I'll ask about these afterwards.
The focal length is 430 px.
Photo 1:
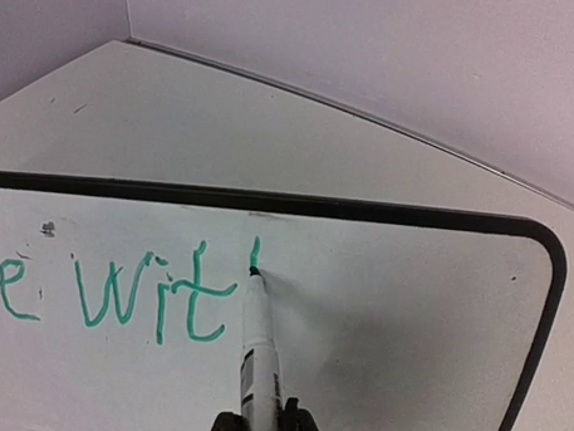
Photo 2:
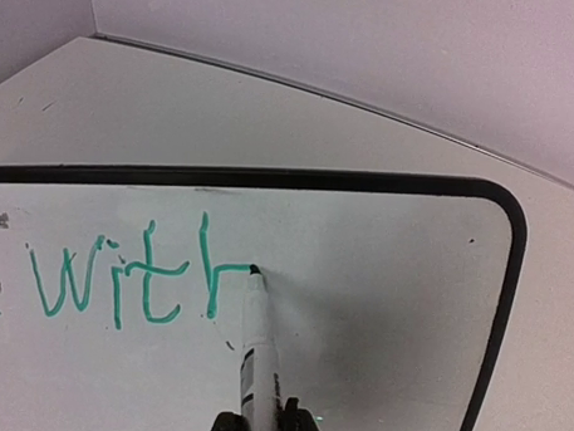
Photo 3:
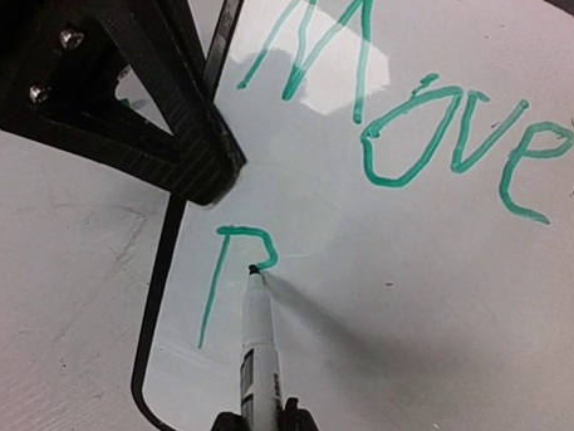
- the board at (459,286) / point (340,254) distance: 0.036 m.
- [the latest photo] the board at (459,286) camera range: 0.114 m.
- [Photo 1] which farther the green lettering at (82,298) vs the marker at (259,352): The green lettering.
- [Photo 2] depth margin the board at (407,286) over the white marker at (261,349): 0.030 m.
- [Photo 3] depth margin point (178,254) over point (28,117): 0.027 m.
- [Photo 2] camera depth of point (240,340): 0.139 m.
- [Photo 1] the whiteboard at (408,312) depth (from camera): 0.134 m.
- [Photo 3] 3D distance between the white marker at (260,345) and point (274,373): 0.010 m.
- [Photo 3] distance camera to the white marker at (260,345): 0.107 m.
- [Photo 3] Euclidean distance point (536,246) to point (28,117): 0.151 m.
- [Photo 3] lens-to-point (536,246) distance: 0.105 m.
